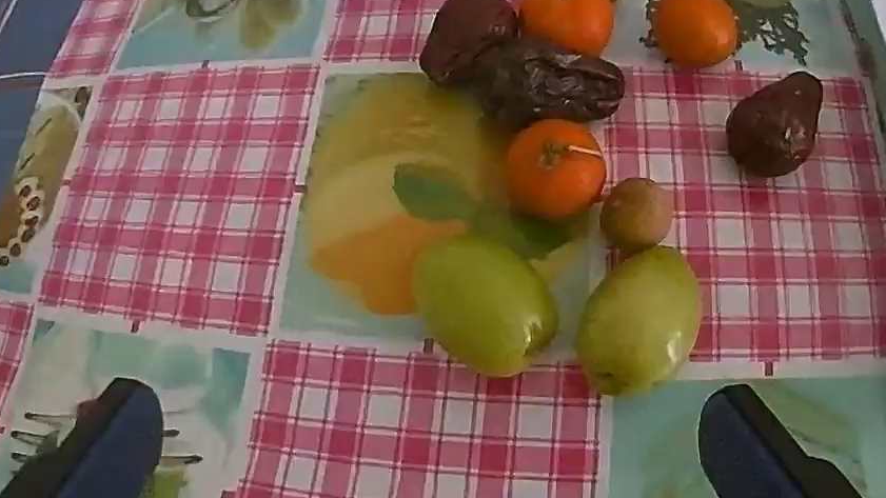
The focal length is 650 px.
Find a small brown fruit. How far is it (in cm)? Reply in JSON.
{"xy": [638, 206], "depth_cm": 21.3}
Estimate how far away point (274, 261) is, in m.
0.250
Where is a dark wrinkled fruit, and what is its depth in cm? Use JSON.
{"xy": [773, 125], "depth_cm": 21.0}
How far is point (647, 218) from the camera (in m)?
0.211
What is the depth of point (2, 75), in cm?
33.3
